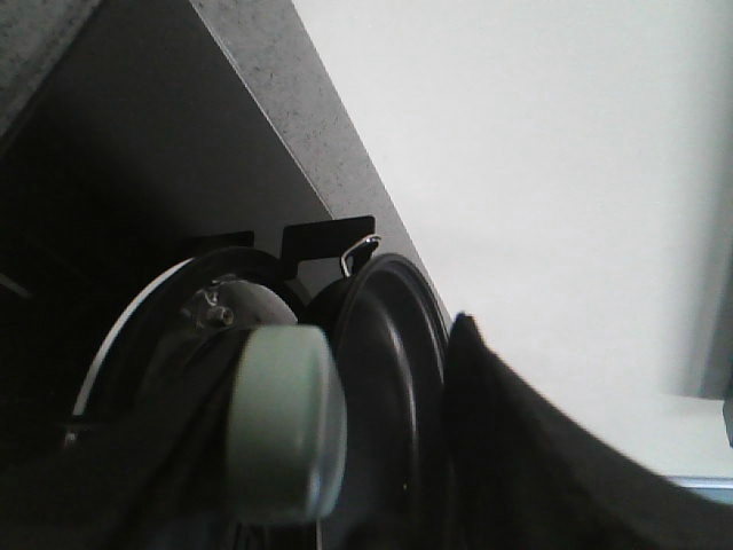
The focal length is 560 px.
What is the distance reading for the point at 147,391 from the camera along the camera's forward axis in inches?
7.28

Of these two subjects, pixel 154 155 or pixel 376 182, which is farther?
pixel 376 182

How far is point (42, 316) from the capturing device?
0.180 metres

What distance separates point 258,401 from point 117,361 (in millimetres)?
100

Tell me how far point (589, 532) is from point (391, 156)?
41.6 cm

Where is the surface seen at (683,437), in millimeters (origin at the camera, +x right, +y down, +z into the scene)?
(485, 288, 871)

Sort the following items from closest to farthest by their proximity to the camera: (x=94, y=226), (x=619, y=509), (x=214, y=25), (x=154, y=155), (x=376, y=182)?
(x=619, y=509), (x=94, y=226), (x=154, y=155), (x=214, y=25), (x=376, y=182)

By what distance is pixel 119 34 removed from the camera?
0.223 m

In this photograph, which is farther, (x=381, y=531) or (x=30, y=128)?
(x=381, y=531)

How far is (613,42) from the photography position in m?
0.348

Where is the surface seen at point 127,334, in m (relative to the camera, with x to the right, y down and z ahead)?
(-0.077, 0.027, 0.180)

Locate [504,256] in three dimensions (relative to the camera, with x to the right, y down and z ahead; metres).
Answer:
(0.136, 0.006, 0.557)

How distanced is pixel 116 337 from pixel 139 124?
0.094 meters

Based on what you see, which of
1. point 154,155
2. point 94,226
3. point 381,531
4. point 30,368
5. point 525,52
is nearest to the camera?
point 30,368

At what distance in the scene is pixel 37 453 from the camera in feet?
0.566

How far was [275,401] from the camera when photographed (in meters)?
0.093

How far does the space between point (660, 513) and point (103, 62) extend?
0.225 metres

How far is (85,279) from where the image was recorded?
7.72 inches

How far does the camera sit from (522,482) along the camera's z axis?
8.1 centimetres

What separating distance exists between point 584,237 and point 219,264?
0.377 meters

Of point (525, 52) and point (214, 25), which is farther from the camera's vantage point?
point (525, 52)

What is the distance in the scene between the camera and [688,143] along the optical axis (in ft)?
1.321

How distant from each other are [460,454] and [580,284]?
50.3 cm
